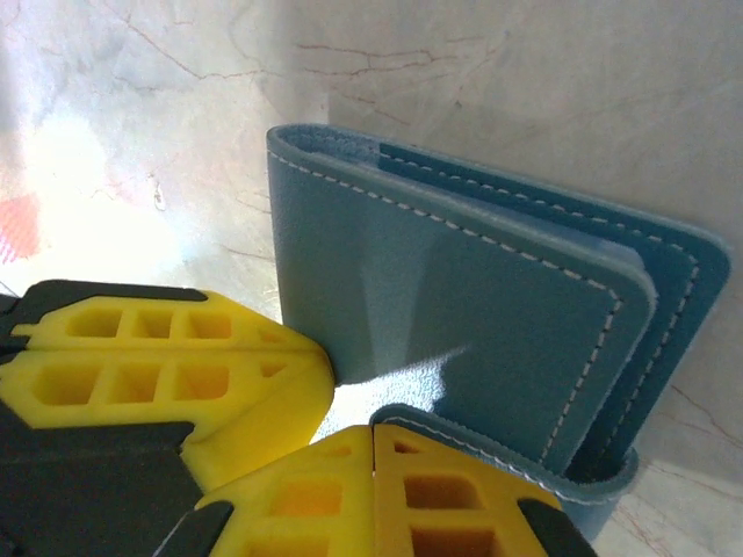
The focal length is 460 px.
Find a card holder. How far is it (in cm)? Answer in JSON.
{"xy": [512, 310], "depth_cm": 6.9}
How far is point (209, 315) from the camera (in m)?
0.111
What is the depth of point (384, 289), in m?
0.084
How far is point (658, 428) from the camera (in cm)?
8.0
